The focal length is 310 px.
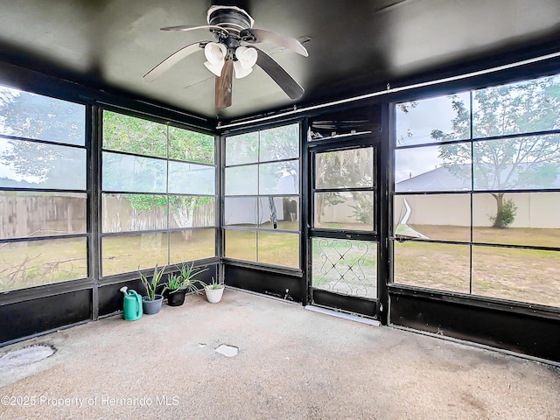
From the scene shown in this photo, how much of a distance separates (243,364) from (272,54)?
270cm

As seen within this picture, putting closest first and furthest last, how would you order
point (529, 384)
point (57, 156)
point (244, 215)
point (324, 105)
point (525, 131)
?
point (529, 384)
point (525, 131)
point (57, 156)
point (324, 105)
point (244, 215)

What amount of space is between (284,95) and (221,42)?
1.76 m

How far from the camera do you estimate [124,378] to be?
2.37 meters

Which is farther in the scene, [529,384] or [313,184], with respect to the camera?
[313,184]

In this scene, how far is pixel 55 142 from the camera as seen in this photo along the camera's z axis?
3.30m

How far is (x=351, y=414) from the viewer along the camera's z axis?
77.8 inches

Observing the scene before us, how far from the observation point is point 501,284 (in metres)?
2.92

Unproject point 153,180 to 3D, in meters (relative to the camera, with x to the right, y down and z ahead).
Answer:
(-1.76, -0.41, 4.26)

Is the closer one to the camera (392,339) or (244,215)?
(392,339)

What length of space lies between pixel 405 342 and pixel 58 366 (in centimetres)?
313

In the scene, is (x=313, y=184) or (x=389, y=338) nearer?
(x=389, y=338)

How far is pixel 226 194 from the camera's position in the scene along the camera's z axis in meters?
5.09

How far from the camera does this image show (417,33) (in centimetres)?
235

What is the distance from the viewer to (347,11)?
207 cm

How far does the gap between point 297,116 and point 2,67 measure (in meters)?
3.16

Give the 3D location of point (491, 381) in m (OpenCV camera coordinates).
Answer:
(1.63, 1.32, 2.36)

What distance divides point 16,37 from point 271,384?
3.37m

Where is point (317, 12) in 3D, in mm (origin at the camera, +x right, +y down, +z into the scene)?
(253, -1342, 2078)

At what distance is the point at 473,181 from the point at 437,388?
1938 mm

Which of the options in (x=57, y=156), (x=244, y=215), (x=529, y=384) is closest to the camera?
(x=529, y=384)

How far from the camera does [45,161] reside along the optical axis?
326 centimetres

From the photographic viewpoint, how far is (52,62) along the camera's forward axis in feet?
9.50
